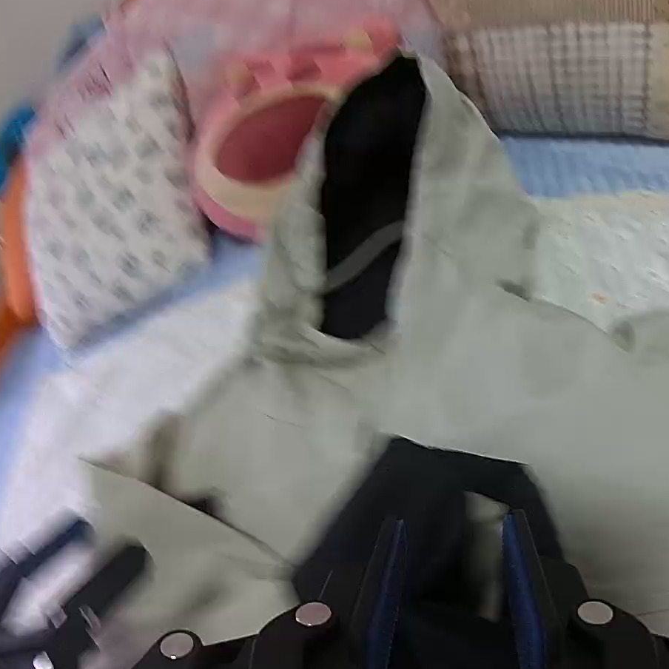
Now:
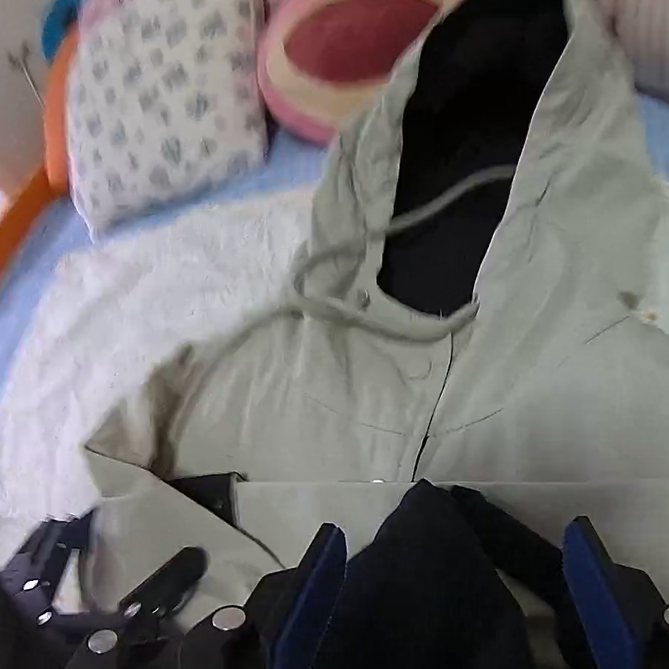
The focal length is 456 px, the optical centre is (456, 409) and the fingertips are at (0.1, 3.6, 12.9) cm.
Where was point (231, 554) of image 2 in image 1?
[222, 548]
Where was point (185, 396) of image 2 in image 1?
[176, 440]
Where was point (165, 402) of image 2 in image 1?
[159, 445]
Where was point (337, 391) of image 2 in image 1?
[298, 412]
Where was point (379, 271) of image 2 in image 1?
[319, 322]
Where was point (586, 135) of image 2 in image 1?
[459, 177]
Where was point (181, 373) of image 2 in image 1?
[168, 424]
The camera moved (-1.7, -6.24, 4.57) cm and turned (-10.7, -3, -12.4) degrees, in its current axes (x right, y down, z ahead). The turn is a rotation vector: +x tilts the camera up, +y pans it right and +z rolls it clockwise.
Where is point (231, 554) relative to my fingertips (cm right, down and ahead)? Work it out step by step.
Same point in image 1: (222, 548)
Lens distortion: noticeable, but triangulation still works here
Corrected for the turn = (222, 548) rotated by (10.7, 3, 12.4) degrees = (243, 410)
Parallax in y = 410 - 554 = -144 px
Pixels from centre = 410 - 409 = 1 px
Depth = (focal length · move down - pixels from centre · move ahead) / parallax = (456 · (-6.24) - 1 · 4.57) / (-144) = (-2845.44 - 4.57) / (-144) = -2850.01 / (-144) = 19.8 cm
Right of the camera ≈ -11.2 cm
Down from the camera ≈ 7.2 cm
Offset = (right, down, depth) - fingertips = (-11.2, 7.2, 19.8) - (0.1, 3.6, 12.9) = (-11.3, 3.6, 6.9) cm
Would closing now pinch that exact spot? no
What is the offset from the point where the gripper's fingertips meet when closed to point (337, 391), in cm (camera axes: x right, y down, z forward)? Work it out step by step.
Same point in image 1: (298, 412)
Lens distortion: small
Corrected for the turn = (298, 412) rotated by (10.7, 3, 12.4) degrees = (333, 295)
Parallax in y = 295 - 391 = -96 px
Pixels from centre = 295 - 409 = -114 px
Depth = (focal length · move down - pixels from centre · move ahead) / parallax = (456 · (-6.24) - (-114) · 4.57) / (-96) = (-2845.44 - (-520.98)) / (-96) = -2324.46 / (-96) = 24.2 cm
Right of the camera ≈ -6.5 cm
Down from the camera ≈ -1.0 cm
Offset = (right, down, depth) - fingertips = (-6.5, -1.0, 24.2) - (0.1, 3.6, 12.9) = (-6.6, -4.6, 11.3) cm
Would closing now pinch that exact spot? no
